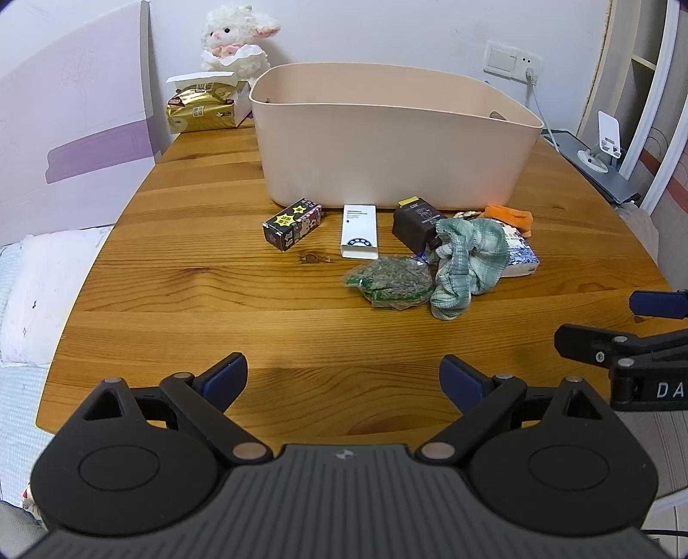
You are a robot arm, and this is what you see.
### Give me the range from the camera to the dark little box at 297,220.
28.3 centimeters.

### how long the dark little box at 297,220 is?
5.8 centimeters.

